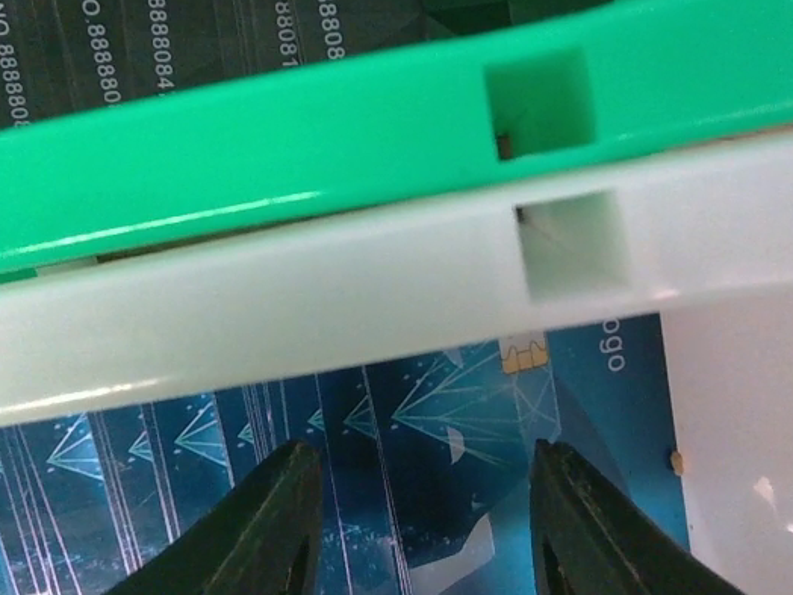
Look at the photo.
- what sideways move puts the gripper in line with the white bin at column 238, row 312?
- 1.5 centimeters left
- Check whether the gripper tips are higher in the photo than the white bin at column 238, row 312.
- no
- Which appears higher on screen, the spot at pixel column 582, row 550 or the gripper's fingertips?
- the gripper's fingertips
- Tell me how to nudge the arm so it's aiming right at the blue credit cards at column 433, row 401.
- 0.1 centimeters right; 0.6 centimeters up
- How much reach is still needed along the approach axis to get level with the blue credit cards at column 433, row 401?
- about 1.2 centimeters
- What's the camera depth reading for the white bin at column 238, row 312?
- about 4.5 centimeters
